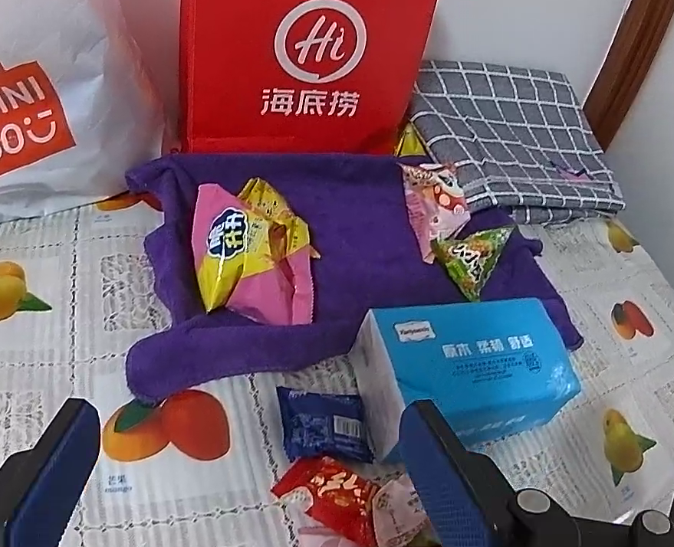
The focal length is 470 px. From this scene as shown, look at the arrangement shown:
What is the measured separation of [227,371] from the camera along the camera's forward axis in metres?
0.31

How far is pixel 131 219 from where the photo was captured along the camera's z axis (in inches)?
15.26

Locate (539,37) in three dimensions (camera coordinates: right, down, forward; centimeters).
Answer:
(31.3, -34.1, 58.8)

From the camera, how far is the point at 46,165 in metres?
0.32

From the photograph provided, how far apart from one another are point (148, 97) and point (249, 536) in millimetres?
357

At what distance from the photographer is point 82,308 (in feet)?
1.04

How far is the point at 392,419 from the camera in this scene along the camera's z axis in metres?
0.28

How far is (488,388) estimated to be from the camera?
0.29 m

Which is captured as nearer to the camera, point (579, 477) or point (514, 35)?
point (579, 477)

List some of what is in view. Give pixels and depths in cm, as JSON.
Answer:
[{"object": "purple towel", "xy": [334, 270], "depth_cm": 39.8}, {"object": "red bag", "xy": [312, 32], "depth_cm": 36.8}]

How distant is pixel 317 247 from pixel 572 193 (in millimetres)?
344

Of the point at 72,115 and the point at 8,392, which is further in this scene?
the point at 72,115

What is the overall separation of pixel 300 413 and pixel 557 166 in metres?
0.48

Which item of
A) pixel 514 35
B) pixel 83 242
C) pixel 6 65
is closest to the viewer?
pixel 6 65

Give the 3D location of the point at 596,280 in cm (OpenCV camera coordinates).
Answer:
(31.0, 0.6, 49.9)

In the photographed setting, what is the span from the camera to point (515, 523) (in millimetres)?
72

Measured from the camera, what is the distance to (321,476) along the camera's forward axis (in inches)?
10.09

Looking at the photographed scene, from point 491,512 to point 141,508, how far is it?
234 millimetres
